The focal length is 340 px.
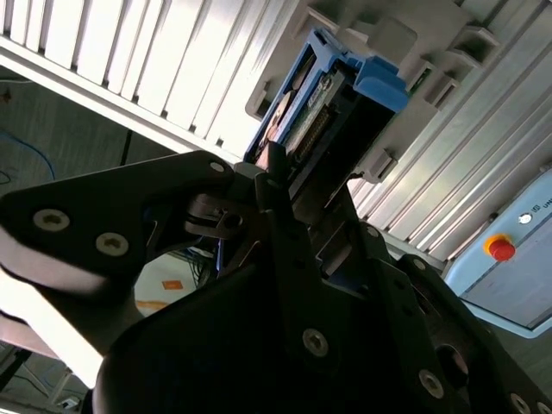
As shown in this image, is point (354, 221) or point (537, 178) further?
point (537, 178)

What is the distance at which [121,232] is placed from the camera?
0.07 metres

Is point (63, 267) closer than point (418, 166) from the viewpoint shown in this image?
Yes

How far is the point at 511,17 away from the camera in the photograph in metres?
0.36

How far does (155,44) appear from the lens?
39.7cm

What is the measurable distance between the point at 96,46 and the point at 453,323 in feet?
1.51

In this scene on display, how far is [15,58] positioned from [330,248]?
0.48m

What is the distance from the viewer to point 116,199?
0.08 meters

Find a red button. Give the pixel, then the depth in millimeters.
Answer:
[500,248], 451 millimeters

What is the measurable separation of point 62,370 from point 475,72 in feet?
8.39

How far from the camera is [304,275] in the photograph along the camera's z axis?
0.08m

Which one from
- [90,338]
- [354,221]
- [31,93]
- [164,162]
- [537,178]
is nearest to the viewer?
[90,338]

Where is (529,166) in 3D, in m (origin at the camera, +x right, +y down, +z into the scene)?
(0.338, -0.051, 0.449)

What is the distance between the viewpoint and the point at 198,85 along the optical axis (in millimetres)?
420

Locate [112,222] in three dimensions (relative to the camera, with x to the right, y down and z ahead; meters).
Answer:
(-0.036, 0.004, 0.075)

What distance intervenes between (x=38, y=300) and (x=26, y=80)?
1.51m

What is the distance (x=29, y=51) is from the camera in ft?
1.34

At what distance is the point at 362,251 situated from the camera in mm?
111

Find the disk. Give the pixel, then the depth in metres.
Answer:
(323,107), 0.134 metres
